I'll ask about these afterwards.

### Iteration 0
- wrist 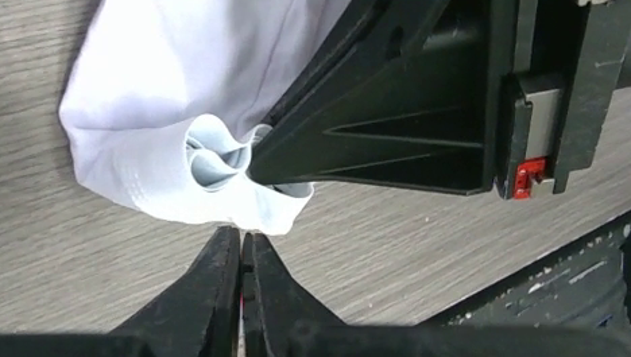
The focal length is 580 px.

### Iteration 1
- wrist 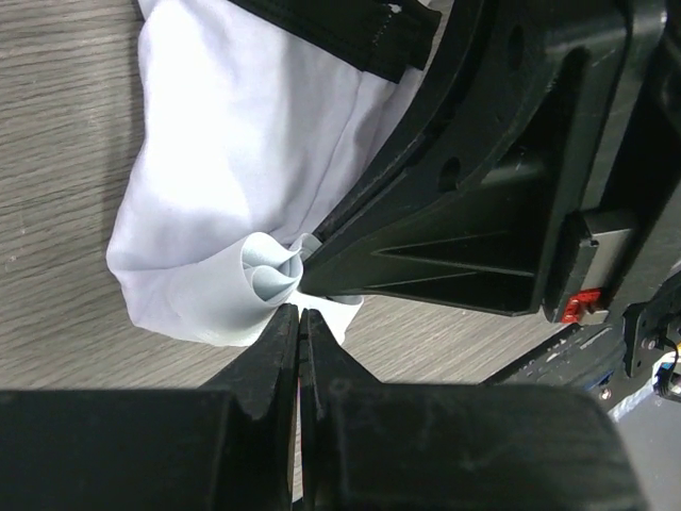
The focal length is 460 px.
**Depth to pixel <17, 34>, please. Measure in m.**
0.123 m.

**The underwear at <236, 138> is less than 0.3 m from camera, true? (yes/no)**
Yes.

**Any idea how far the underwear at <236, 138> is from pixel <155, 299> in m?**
0.060 m.

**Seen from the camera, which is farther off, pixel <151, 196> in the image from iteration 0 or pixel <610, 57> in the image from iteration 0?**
Pixel <151, 196> in the image from iteration 0.

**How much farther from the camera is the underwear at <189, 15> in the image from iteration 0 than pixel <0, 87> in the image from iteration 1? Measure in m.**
0.078 m.

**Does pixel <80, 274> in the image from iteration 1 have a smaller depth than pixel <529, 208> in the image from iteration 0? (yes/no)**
Yes.

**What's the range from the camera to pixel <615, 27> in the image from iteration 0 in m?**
0.130 m.

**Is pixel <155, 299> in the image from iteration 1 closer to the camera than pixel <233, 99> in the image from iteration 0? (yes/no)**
Yes.

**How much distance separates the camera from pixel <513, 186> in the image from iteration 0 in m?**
0.181 m.

